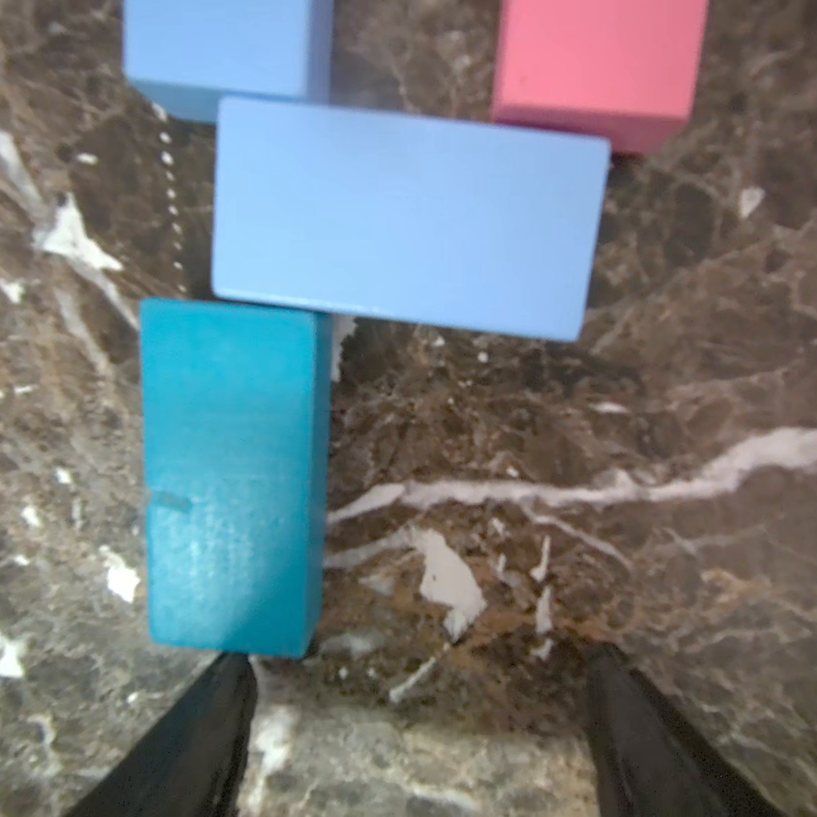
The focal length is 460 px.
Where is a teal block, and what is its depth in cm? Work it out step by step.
Position in the image: (233, 364)
Edge pixels: (228, 650), (236, 305)
Size in the image = √((236 - 228)² + (650 - 305)²) = 345 px
True size ≈ 5.9 cm
Distance from the camera = focal length × true size / size in the image = 460 × 5.9 / 345 = 7.9 cm
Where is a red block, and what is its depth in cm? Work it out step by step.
Position in the image: (596, 69)
Edge pixels: (495, 76), (696, 76)
Size in the image = 696 - 495 = 201 px
True size ≈ 3.0 cm
Distance from the camera = focal length × true size / size in the image = 460 × 3.0 / 201 = 6.9 cm
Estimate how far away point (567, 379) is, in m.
0.091
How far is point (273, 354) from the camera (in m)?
0.077
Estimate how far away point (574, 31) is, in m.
0.067
